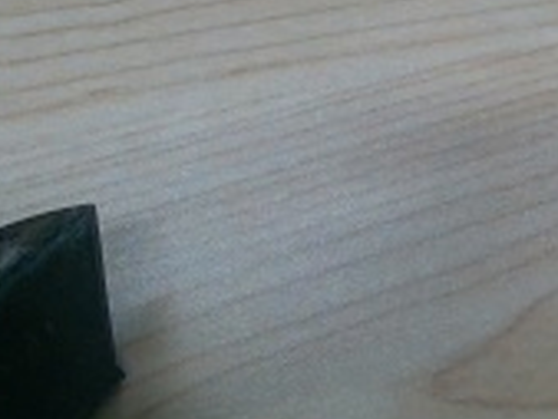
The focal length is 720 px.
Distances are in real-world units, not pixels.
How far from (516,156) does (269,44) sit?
4.5 centimetres

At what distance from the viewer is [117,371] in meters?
0.10

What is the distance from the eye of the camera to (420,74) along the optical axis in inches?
4.50

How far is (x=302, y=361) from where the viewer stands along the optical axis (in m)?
0.10

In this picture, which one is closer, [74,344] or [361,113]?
[74,344]

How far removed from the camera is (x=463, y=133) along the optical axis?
109 millimetres

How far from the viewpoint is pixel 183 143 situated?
0.12 m

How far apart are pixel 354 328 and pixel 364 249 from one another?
0.01 metres

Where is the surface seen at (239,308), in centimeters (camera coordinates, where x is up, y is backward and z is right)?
(-1.4, -10.2, -0.5)

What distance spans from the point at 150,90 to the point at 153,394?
0.160 ft

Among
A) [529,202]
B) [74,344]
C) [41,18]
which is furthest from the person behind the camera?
[41,18]

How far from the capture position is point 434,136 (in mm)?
109

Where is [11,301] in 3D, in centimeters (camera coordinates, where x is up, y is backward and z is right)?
(-0.9, -7.3, -2.5)

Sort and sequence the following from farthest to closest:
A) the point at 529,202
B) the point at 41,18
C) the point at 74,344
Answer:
the point at 41,18 → the point at 529,202 → the point at 74,344

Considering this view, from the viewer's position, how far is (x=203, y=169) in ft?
0.37

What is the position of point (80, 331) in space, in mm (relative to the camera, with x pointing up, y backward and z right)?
(-13, -83, -21)

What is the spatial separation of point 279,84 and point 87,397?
2.22 inches

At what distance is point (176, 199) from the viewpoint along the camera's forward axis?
111 millimetres

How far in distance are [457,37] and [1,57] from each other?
75 millimetres

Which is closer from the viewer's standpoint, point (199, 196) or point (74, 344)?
point (74, 344)

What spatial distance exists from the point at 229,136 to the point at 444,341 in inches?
1.80

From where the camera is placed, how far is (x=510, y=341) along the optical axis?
9.4cm
